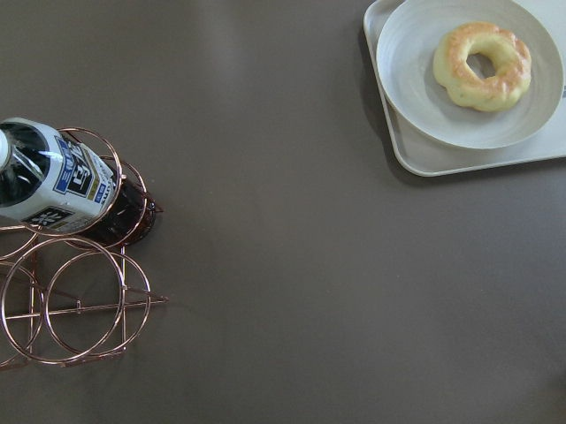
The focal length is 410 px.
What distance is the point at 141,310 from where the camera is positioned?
1.292 feet

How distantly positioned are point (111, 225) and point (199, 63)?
227 mm

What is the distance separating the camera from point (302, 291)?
0.399 m

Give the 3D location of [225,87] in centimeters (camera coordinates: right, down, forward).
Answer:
(-6.4, -14.1, 45.4)

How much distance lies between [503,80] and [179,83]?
34.4 centimetres

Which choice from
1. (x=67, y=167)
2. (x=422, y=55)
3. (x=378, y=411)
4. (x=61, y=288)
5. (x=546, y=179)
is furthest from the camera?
(x=422, y=55)

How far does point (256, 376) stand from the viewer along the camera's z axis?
14.90 inches

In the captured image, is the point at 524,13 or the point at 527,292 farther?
the point at 524,13

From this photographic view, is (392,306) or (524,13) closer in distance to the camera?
(392,306)

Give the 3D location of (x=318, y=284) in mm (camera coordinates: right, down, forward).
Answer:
(34, 69, 400)

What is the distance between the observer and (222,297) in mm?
397

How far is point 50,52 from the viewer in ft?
1.520

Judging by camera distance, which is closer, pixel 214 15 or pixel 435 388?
pixel 435 388

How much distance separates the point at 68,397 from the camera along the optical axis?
373 mm

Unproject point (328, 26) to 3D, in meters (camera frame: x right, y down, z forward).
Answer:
(0.052, -0.217, 0.475)

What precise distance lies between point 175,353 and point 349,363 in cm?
16.2

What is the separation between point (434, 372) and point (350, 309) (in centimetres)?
9.4

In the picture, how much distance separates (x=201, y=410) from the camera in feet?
1.217

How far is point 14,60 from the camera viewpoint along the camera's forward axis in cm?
46.0

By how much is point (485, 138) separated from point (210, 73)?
0.306 m

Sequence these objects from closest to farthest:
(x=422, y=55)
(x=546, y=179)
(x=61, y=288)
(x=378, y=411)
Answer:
(x=378, y=411) → (x=61, y=288) → (x=546, y=179) → (x=422, y=55)

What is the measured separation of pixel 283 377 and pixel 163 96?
12.49 inches

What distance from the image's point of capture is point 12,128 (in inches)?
9.10
